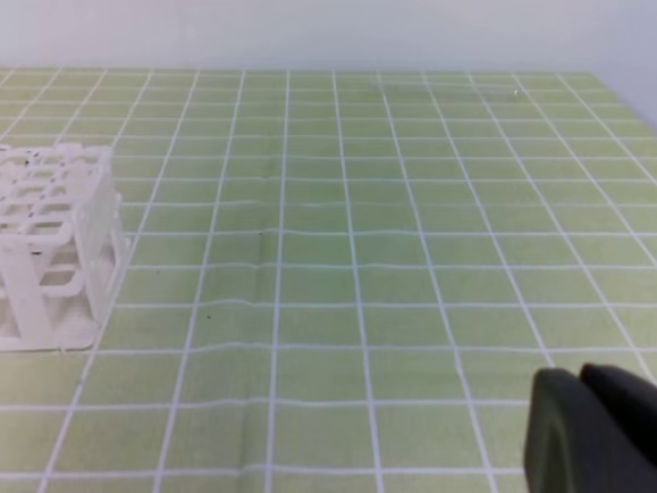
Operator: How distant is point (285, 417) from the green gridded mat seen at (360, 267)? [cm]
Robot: 13.3 centimeters
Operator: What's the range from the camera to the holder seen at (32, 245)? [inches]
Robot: 12.7 inches
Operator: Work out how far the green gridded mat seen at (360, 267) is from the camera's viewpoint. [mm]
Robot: 424 millimeters
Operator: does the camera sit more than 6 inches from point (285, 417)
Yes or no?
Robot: yes
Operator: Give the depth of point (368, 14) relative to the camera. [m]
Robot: 0.724 meters
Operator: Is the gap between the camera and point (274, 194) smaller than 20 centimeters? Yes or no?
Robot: no
